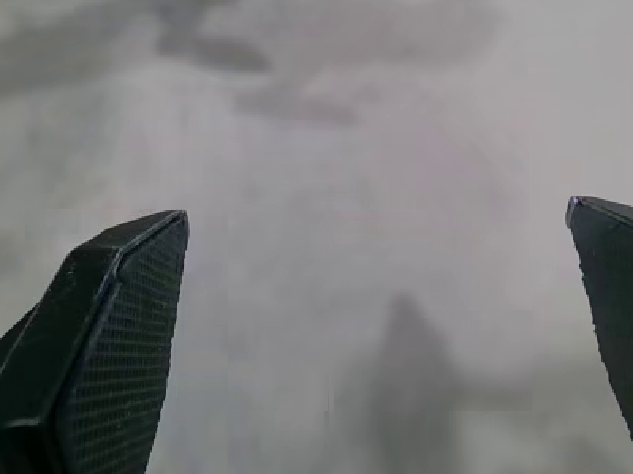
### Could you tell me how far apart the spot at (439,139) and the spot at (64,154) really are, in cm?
15.9 cm

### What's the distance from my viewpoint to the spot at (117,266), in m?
0.075 m

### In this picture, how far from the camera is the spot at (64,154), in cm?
26.8 cm

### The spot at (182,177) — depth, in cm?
24.8 cm

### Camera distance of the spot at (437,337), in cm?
18.6 cm

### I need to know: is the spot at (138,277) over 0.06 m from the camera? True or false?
True

